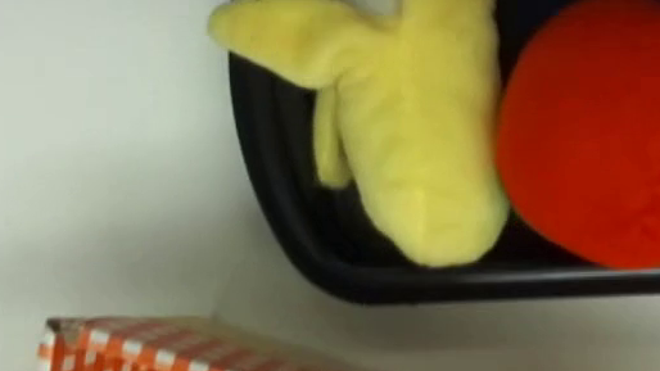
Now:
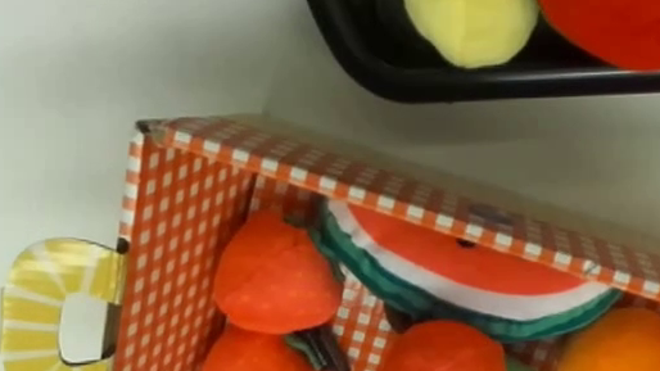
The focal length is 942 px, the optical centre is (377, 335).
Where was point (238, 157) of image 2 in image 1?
[161, 359]
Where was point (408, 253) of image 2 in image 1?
out of view
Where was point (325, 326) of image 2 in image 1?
out of view
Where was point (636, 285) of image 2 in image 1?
out of view
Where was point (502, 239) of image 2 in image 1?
out of view
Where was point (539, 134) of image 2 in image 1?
[516, 341]
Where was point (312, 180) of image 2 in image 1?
out of view
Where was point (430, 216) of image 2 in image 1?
out of view
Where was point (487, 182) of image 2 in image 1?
out of view
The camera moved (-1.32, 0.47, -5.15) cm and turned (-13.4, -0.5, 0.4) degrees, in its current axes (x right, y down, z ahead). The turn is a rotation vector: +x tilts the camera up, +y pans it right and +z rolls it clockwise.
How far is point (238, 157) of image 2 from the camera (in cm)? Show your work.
Same point in image 1: (161, 359)
Lens distortion: small
Corrected for the turn = (161, 359) rotated by (13.4, 0.5, -0.4) degrees = (165, 138)
Shift in x = 165 - 238 = -73 px
Pixels from centre = 165 - 377 = -212 px
Depth = (focal length · move right - pixels from centre · move ahead) / shift = (942 · (-1.32) - (-212) · (-5.15)) / (-73) = (-1243.44 - 1091.8) / (-73) = -2335.24 / (-73) = 32.0 cm
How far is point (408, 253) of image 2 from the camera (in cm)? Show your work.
Same point in image 1: out of view, so can't triangulate
Depth by eye ≈ 38.1 cm
